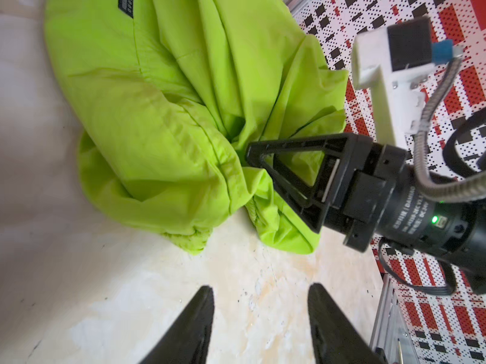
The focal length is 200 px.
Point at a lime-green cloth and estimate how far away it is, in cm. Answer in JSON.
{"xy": [195, 79], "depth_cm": 16.9}
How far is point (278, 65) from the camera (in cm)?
19.2
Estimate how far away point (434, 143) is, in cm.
44.4
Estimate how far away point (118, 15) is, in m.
0.159
